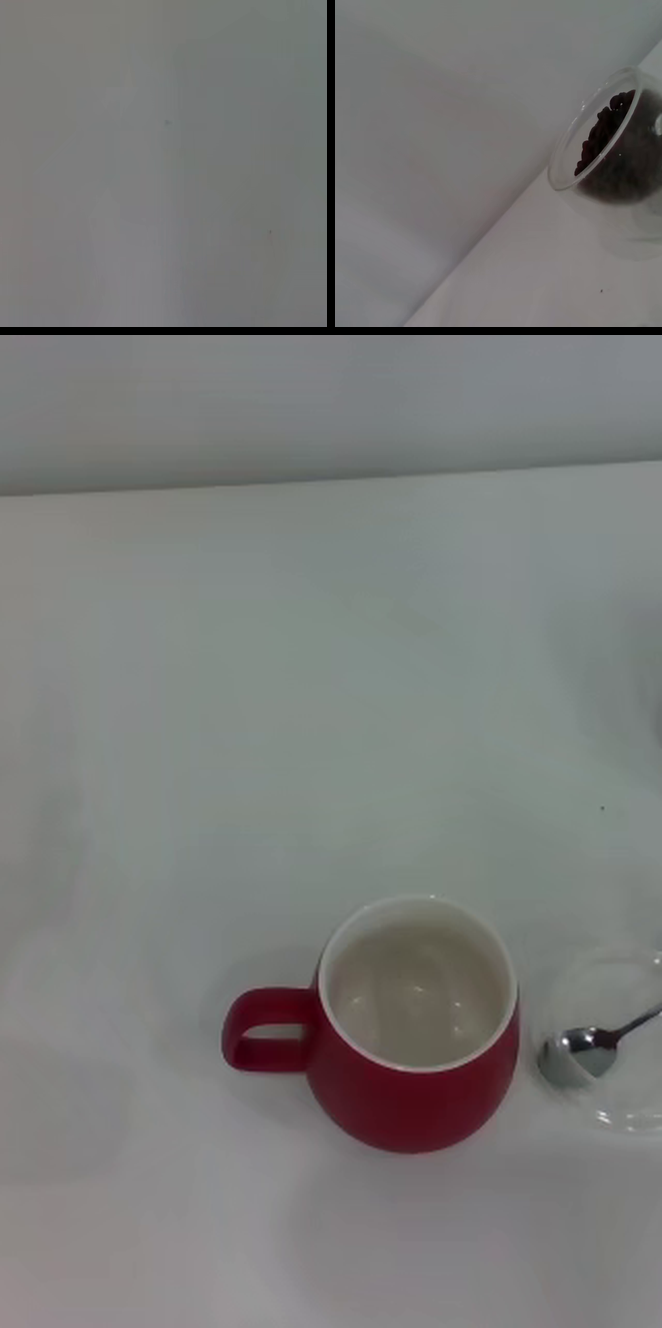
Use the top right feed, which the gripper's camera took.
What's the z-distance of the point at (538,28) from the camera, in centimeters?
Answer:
Roughly 47.3 centimeters from the viewpoint.
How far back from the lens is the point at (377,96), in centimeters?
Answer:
I'd estimate 52.7 centimeters.
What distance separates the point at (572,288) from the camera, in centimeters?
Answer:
About 33.0 centimeters.
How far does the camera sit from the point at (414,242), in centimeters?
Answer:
The camera is 64.9 centimeters from the point at (414,242).
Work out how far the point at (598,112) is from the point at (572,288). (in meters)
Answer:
0.141 meters or so.
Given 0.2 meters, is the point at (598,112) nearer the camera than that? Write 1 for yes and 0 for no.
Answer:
0
